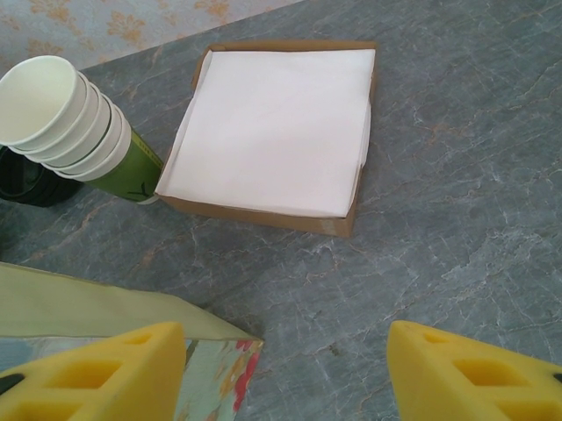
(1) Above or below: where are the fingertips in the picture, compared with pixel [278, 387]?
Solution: above
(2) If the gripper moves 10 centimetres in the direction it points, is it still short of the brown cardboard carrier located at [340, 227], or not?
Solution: yep
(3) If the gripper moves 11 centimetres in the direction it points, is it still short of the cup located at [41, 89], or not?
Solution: yep
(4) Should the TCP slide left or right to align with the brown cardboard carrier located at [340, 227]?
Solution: right
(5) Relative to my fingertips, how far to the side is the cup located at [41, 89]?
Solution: 22.0 centimetres to the left
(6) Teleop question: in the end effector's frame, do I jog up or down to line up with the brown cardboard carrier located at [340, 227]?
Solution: down
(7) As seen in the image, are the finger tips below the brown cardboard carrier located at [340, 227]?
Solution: yep
